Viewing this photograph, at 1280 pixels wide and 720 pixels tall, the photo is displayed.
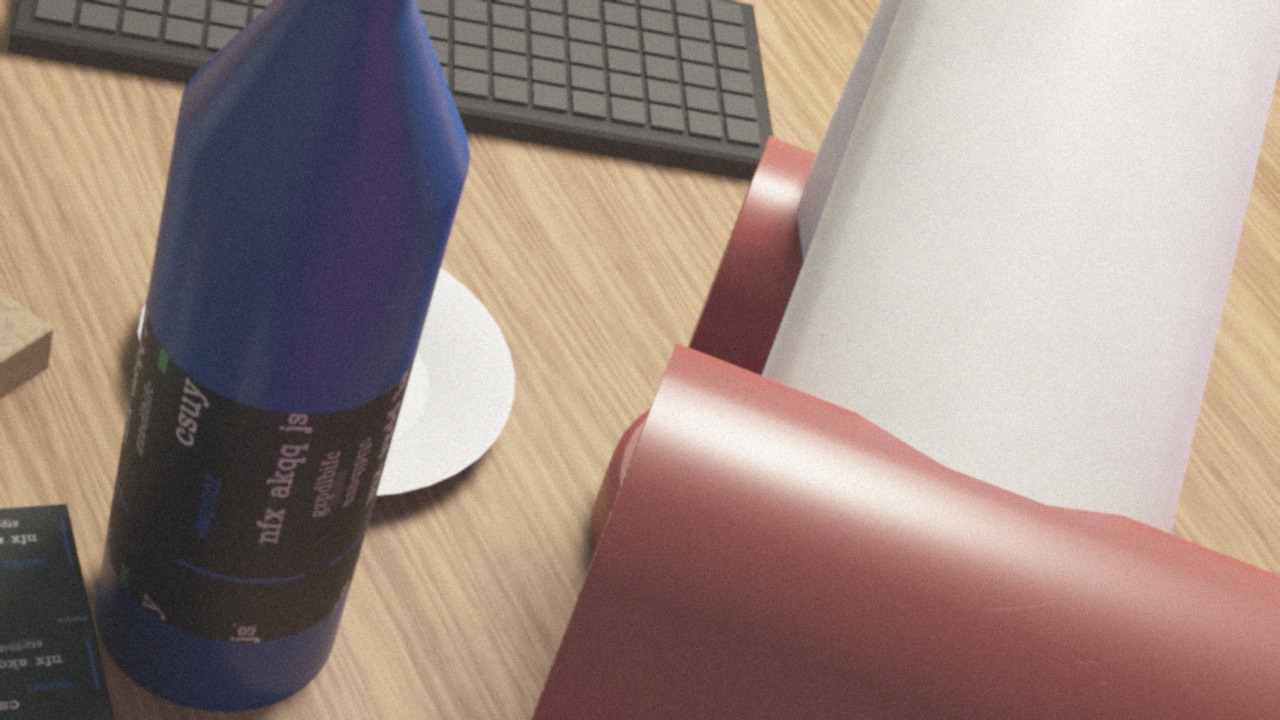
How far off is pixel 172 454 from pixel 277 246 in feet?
0.346

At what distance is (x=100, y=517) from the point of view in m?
0.882

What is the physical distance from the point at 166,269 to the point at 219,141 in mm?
59

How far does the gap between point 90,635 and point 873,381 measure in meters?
0.429

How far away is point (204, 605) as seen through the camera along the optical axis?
79.4cm

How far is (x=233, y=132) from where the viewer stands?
0.677 m

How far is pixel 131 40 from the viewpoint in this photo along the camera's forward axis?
106.1 cm

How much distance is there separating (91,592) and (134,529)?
77 millimetres

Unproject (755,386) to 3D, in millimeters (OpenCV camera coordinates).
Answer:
(19, 4, 398)

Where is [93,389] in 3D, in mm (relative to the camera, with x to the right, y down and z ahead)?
(-214, 12, 926)

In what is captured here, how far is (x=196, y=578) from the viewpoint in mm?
786

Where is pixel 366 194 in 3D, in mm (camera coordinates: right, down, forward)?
(-79, -48, 679)

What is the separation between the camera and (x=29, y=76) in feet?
3.436

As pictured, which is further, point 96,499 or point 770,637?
point 96,499

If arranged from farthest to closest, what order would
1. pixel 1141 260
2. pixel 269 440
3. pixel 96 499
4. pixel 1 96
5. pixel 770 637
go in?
pixel 1 96, pixel 96 499, pixel 269 440, pixel 1141 260, pixel 770 637

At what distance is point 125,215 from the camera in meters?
1.001

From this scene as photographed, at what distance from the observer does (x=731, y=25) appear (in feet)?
3.905

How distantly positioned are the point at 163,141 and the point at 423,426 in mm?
196

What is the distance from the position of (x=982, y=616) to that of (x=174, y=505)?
453 millimetres

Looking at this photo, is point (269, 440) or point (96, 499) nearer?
point (269, 440)

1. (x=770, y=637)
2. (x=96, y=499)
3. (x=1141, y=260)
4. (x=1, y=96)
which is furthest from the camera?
(x=1, y=96)

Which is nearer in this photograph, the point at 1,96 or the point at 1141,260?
the point at 1141,260

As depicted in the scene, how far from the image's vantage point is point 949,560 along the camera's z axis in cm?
37.0
